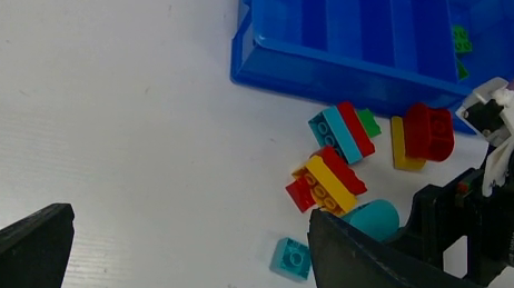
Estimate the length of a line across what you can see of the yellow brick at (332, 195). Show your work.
Actual size ≈ 6.2 cm
Edges: (306, 165), (347, 213)
Size in pixels = √((347 − 306)² + (213 − 165)²) = 63 px
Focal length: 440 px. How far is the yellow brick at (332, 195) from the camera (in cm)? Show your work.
Distance from the camera = focal length × actual size / size in pixels = 440 × 6.2 / 63 = 43.3 cm
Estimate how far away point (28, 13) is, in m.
0.432
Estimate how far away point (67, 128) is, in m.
0.410
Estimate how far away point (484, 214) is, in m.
0.315
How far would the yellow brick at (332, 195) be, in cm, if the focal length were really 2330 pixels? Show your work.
Distance from the camera = focal length × actual size / size in pixels = 2330 × 6.2 / 63 = 229.3 cm
